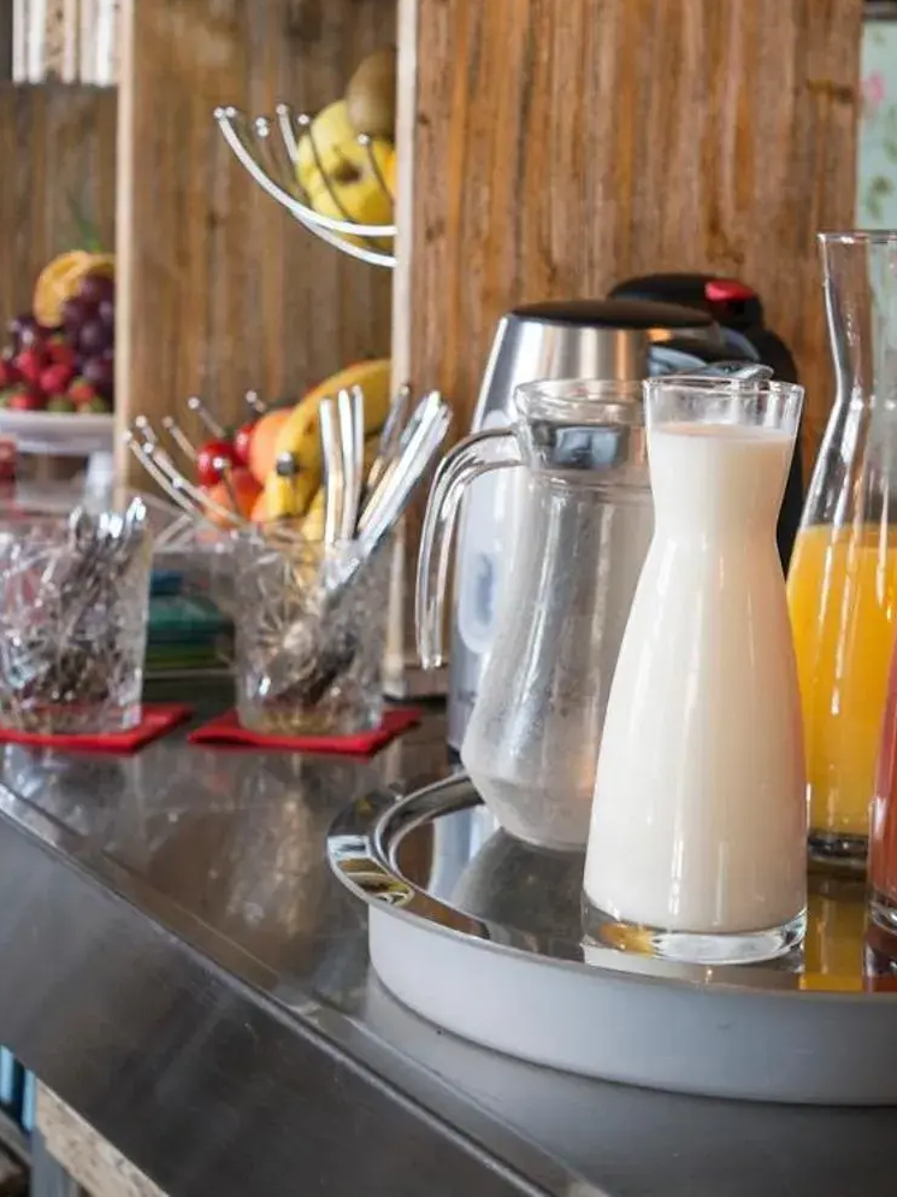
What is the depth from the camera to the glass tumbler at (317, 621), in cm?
139.6
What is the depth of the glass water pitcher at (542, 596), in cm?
101.1
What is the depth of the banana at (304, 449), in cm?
166.7
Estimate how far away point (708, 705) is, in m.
0.907
